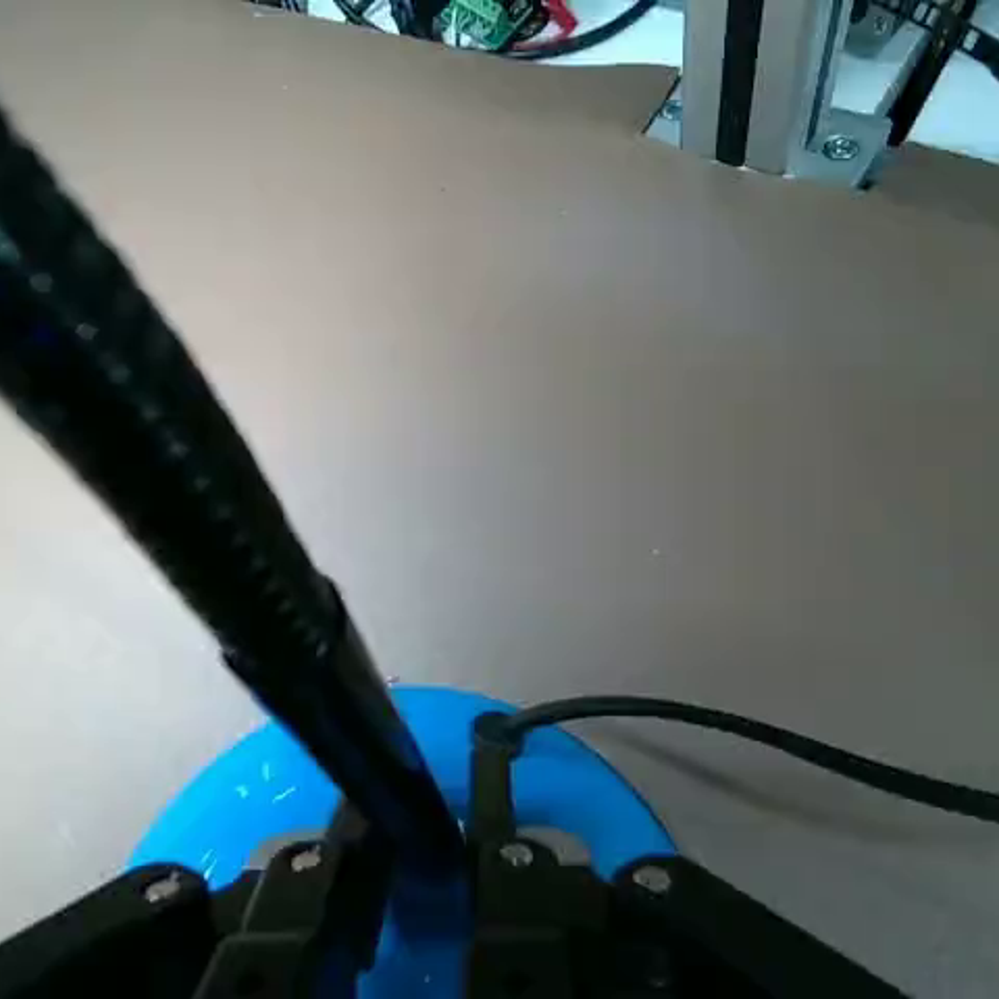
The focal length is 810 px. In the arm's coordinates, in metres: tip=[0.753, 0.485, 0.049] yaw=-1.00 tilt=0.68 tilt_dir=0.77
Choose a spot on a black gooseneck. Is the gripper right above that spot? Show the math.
Black gooseneck: pixel (88, 396)
Spot straight below the gripper: (441, 785)
Error right in the image ~ 0.007 m (measured in the arm's xy plane; from this camera angle, the point appears left of the landing spot)
Error up in the image ~ -0.004 m
Image right, in the arm's axes = (cos(yaw), sin(yaw)) = (cos(-1.00), sin(-1.00)) = (0.540, -0.841)
Image up, in the arm's axes = (-sin(yaw), cos(yaw)) = (0.841, 0.540)
Move = error right * image right + error up * image up = 0.007 * (0.540, -0.841) + (-0.004) * (0.841, 0.540) = (0.000, -0.008) m
Target = tip + move = (0.753, 0.485) + (0.000, -0.008) = (0.753, 0.477) m
Length of the move = sqrt(0.000**2 + (-0.008)**2) = 0.008 m
Lined up (within 0.02 m)? 0.008 < 0.02, so yes
